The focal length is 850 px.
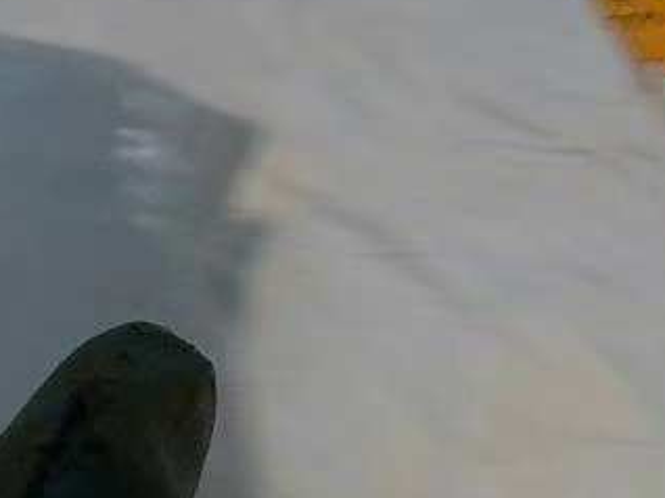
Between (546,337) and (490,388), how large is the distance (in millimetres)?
51

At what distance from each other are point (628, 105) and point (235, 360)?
0.417 m

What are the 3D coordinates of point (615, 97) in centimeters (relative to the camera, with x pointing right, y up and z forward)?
(22.7, 12.1, 66.7)

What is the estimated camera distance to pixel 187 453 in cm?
9.4

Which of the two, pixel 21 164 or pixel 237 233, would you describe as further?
pixel 237 233

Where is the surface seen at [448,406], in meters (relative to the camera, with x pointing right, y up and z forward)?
(0.051, -0.069, 0.367)

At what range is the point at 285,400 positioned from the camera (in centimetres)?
36.5

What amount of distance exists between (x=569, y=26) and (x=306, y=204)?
1.377 feet

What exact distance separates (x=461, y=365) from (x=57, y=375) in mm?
317

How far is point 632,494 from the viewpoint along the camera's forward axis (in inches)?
12.97

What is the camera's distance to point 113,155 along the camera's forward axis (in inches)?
11.19

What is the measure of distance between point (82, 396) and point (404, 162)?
1.593 ft

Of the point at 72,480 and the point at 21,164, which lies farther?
the point at 21,164

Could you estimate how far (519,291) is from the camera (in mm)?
442

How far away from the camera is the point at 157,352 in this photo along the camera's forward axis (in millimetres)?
98

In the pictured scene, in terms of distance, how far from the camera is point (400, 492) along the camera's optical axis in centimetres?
32.6

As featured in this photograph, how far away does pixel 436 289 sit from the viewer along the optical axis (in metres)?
0.440

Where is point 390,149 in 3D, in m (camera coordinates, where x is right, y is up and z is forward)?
(0.039, 0.065, 0.569)

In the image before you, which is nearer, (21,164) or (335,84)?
(21,164)

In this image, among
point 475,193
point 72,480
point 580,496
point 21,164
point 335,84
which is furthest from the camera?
point 335,84

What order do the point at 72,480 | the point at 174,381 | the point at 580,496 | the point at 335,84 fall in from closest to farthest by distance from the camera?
the point at 72,480, the point at 174,381, the point at 580,496, the point at 335,84

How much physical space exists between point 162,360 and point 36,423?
20 mm

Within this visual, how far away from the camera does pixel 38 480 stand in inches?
2.74
